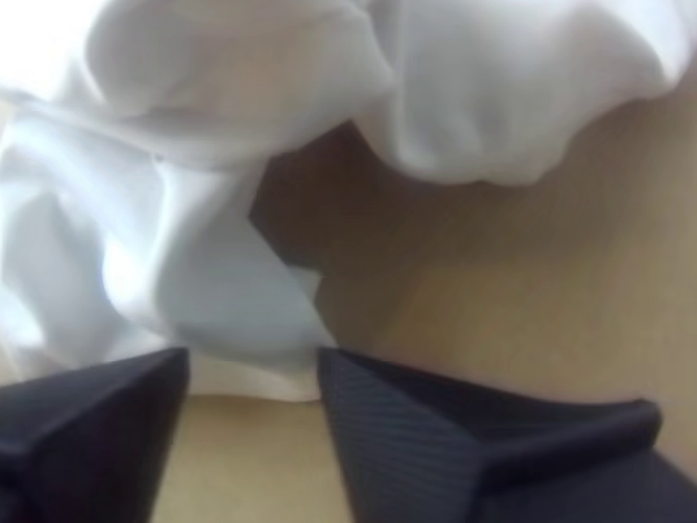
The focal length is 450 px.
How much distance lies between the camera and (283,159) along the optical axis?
0.507ft

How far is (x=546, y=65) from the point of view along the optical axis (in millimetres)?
126

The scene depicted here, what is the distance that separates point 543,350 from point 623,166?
0.250 ft

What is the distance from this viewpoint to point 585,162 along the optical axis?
149 mm

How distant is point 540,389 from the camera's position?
0.489ft

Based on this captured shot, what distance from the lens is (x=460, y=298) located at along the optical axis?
151mm

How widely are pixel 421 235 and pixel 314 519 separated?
0.113 metres

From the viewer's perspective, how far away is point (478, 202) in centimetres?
15.1

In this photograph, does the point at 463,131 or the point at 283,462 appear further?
the point at 283,462

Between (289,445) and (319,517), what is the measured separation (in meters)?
0.033

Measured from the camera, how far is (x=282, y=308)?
0.404 ft

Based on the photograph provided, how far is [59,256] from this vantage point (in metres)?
0.115

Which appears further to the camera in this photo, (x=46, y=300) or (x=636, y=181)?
(x=636, y=181)

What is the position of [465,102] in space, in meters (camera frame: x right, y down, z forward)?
(0.037, -0.047, 0.128)

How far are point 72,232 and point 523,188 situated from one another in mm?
150

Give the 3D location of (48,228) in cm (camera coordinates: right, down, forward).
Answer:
(-9.1, -1.0, 11.4)

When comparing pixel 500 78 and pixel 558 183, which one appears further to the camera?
pixel 558 183
